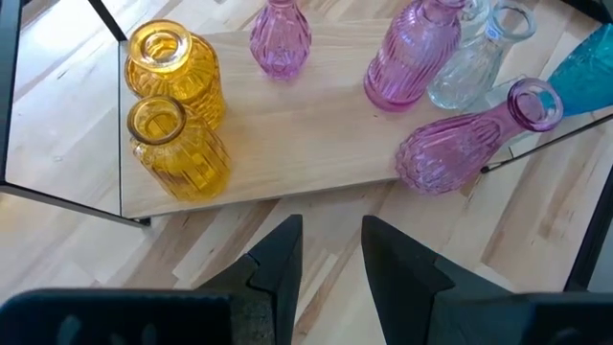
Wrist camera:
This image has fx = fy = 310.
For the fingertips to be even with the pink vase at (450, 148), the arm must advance 15 centimeters.
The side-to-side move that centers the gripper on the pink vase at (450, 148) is 11 centimeters right.
